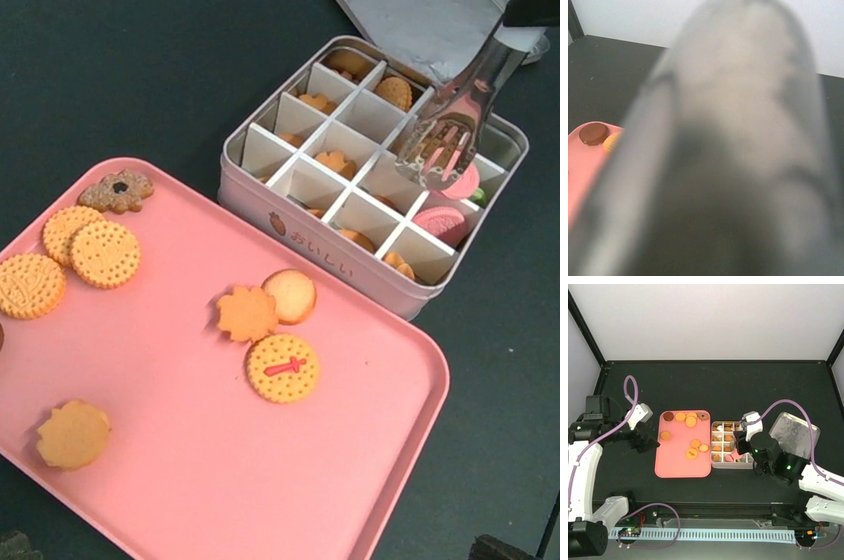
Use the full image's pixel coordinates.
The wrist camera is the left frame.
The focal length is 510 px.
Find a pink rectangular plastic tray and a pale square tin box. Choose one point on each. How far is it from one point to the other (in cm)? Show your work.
Pink rectangular plastic tray: at (218, 466), depth ≈ 31.1 cm
Pale square tin box: at (312, 240), depth ≈ 35.7 cm
Gap across the image ≈ 15.5 cm
Depth gap = 35.7 - 31.1 = 4.6 cm
Straight-line distance = sqrt(gap across the image^2 + depth gap^2) = sqrt(15.5^2 + 4.6^2) = 16.2 cm
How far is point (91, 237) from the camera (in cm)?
35.1
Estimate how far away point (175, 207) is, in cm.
39.1
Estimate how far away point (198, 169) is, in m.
0.41
